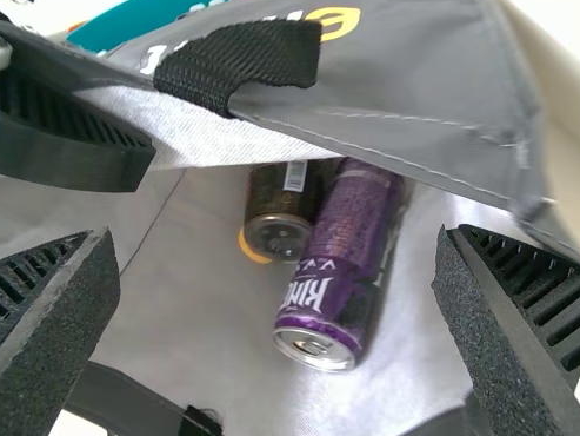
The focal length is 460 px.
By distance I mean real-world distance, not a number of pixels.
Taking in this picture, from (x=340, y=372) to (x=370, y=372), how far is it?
0.02 metres

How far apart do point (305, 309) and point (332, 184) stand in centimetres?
10.7

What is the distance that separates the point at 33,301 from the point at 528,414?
85 millimetres

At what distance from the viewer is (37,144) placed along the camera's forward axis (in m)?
0.16

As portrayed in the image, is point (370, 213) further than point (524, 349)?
Yes

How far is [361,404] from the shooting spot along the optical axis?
0.29m

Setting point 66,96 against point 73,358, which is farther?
point 66,96

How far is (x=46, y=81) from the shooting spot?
0.582ft

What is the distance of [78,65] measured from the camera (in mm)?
174

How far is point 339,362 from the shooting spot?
304 mm

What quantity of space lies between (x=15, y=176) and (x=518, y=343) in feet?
0.54

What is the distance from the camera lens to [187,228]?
357 mm

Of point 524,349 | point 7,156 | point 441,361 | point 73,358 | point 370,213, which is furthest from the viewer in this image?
point 370,213

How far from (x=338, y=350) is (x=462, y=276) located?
0.21 m

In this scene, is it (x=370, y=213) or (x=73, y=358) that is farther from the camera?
(x=370, y=213)

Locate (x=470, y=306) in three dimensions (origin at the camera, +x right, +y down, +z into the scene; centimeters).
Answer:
(3.6, 1.8, 9.1)

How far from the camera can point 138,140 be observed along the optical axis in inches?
7.30

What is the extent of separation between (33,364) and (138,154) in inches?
4.57

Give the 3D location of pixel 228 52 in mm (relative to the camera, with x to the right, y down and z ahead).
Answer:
(-19, -52, 144)

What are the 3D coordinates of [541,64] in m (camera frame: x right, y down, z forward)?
(0.207, -0.126, 0.367)

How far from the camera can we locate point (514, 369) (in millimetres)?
70

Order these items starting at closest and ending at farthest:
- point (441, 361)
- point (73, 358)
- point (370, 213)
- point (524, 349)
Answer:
point (524, 349), point (73, 358), point (441, 361), point (370, 213)

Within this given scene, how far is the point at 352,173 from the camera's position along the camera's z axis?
0.34m
